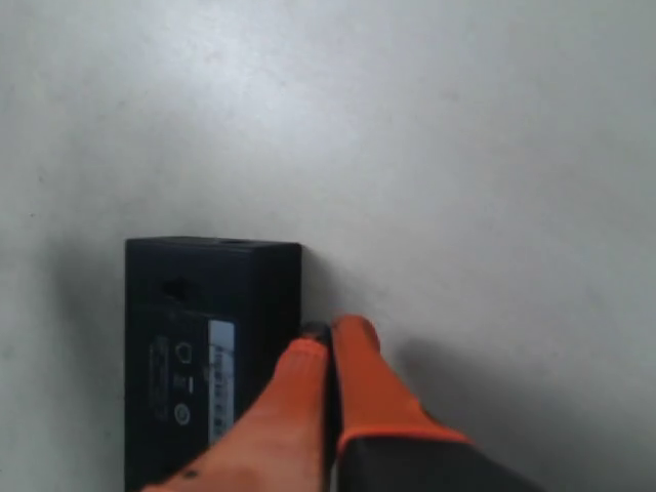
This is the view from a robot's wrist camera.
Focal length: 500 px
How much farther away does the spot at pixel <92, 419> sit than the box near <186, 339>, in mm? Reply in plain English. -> That's about 72 mm.
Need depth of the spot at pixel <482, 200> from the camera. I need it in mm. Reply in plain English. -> 122 mm or so.
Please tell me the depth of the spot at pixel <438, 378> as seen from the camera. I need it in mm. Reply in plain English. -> The spot at pixel <438, 378> sits about 129 mm away.
